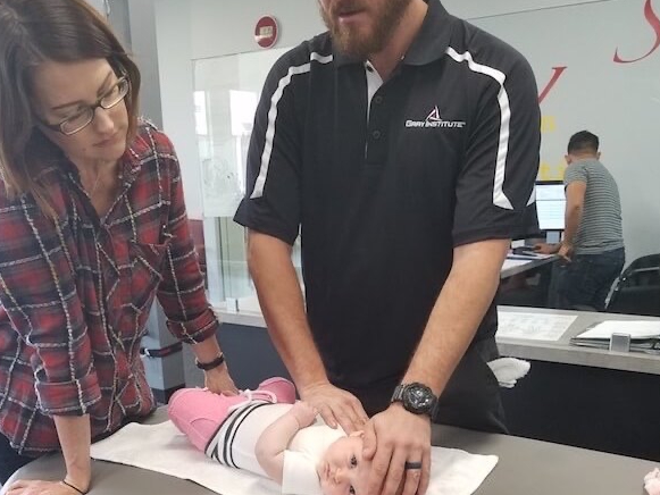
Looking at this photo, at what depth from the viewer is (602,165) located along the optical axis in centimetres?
403

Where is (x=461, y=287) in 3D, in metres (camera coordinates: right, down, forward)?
(0.22, 0.07, 1.12)

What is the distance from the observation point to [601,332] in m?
2.15

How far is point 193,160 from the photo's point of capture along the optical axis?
6330 millimetres

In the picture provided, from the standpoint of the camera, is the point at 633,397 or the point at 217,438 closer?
the point at 217,438

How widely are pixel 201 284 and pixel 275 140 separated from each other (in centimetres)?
33

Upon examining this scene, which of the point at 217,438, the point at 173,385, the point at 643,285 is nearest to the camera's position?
the point at 217,438

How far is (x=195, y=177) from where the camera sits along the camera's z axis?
250 inches

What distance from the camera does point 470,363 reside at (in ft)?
4.10

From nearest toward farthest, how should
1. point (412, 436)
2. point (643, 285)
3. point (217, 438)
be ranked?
point (412, 436), point (217, 438), point (643, 285)

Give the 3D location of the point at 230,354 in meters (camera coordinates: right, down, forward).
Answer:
(-0.42, 0.46, 2.82)

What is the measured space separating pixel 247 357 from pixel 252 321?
231 millimetres

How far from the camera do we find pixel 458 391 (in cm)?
125

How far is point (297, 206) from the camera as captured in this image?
4.32 feet

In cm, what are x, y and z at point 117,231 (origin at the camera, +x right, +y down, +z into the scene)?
(-36, -3, 114)

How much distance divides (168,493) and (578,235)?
357 centimetres

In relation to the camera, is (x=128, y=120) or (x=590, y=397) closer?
(x=128, y=120)

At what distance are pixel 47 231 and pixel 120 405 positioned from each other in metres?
0.41

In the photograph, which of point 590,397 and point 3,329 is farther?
point 590,397

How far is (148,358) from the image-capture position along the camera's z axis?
6.58 feet

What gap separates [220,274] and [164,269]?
3415 mm

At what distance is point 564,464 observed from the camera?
3.47ft

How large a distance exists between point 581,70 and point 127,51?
148 inches
